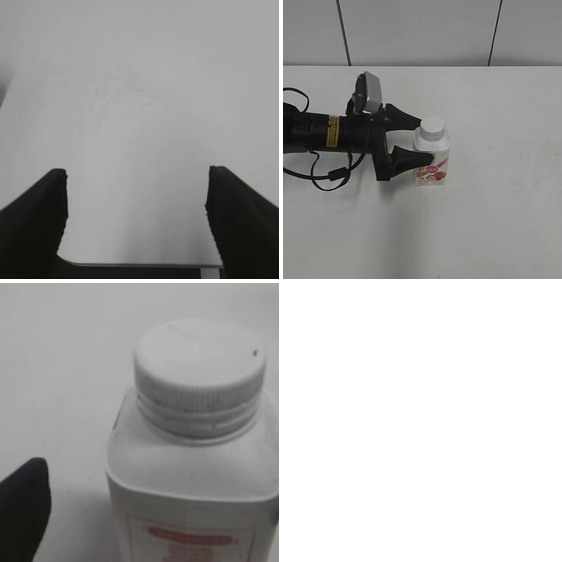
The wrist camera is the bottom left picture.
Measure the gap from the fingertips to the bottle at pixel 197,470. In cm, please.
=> 2.4 centimeters
